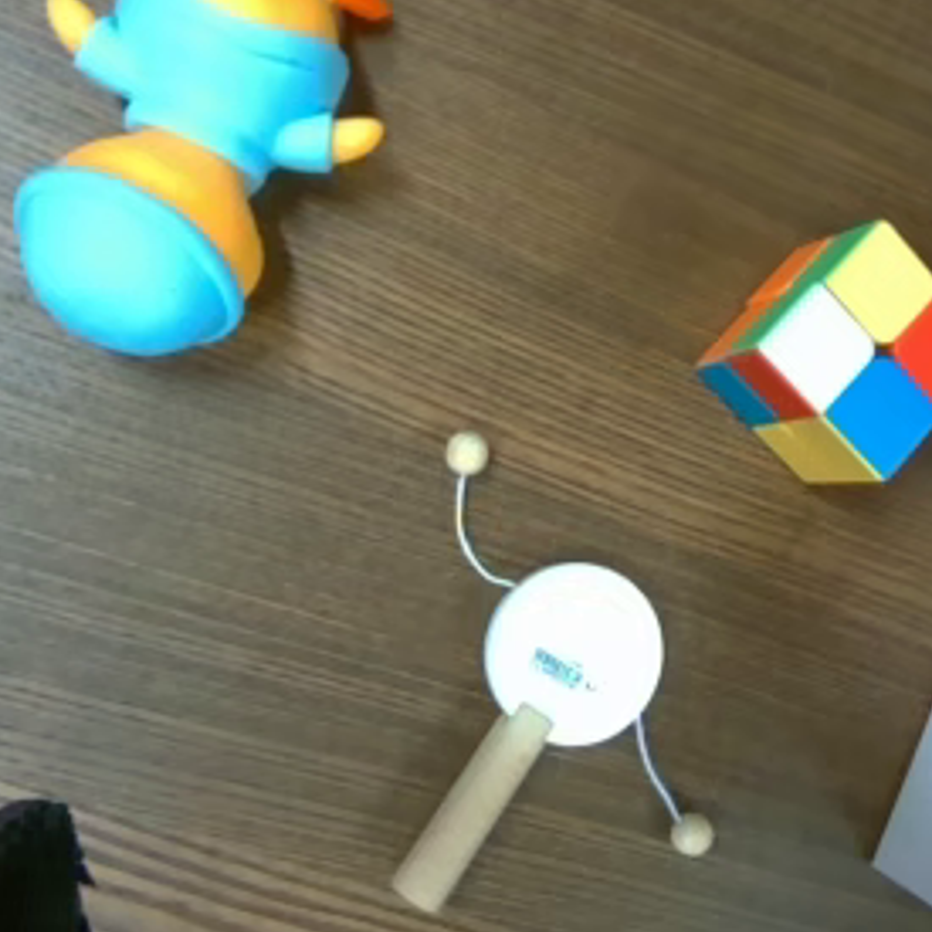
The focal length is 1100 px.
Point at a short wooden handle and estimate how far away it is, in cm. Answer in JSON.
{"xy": [499, 764], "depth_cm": 29.2}
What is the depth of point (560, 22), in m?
0.315
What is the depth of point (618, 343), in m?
0.317
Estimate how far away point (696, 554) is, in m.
0.323
